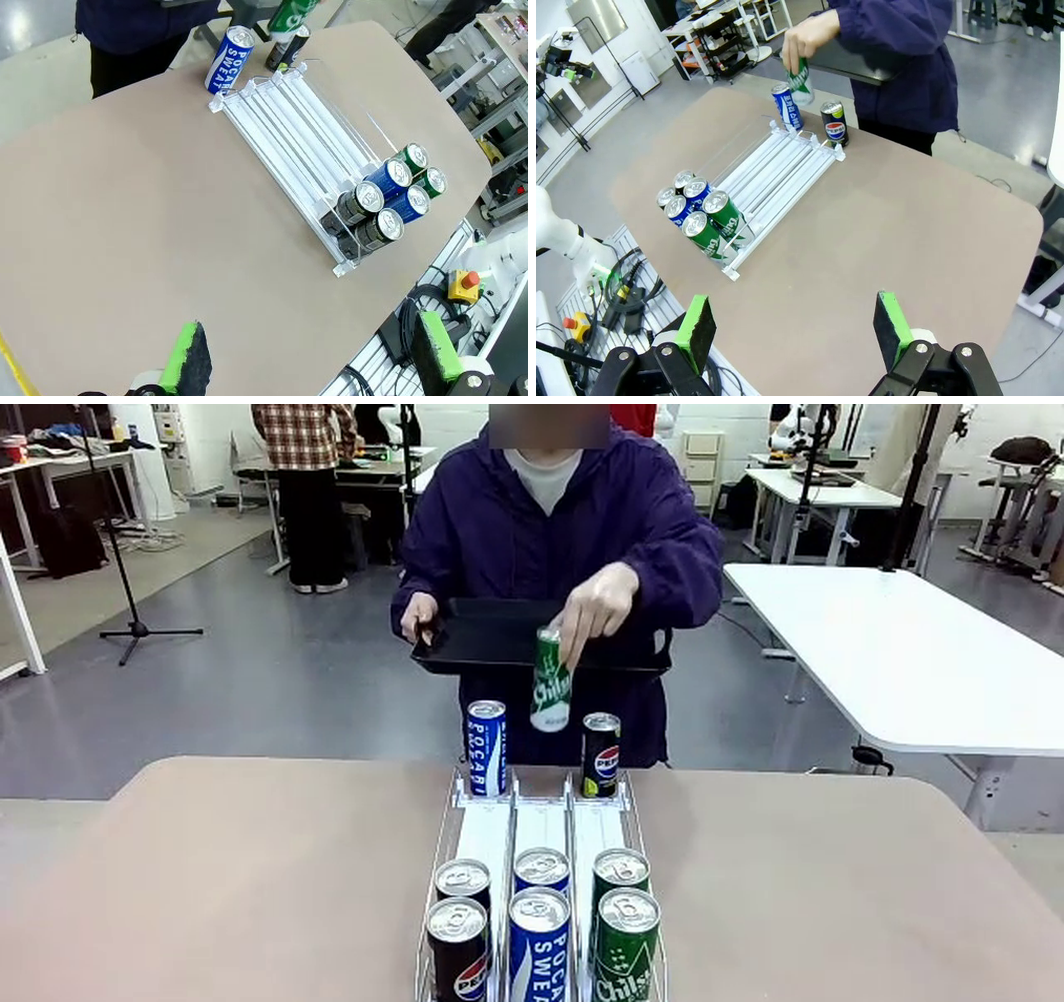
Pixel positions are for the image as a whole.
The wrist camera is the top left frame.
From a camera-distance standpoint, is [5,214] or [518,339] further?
[518,339]

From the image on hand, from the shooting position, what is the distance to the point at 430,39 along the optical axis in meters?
2.410

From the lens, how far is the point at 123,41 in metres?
0.729

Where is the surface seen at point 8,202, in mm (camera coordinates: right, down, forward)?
(-371, 1, 465)

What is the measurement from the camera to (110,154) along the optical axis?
55.8cm

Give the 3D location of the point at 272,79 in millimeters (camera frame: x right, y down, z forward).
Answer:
(15, -237, 735)

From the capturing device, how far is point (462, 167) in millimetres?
927

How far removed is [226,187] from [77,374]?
0.363m

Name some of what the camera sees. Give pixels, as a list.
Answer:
- white wire can rack (299, 146)

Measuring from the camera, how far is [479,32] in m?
2.923

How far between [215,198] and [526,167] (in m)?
2.775

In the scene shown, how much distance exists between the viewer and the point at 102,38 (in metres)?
0.720

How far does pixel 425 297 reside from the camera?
88.4cm

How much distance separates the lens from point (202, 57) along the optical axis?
1.943 meters

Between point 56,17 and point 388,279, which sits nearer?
point 388,279

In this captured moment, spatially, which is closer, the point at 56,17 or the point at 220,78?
the point at 220,78

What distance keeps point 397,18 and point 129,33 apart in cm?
304.0

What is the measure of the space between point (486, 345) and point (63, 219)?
101.1 centimetres
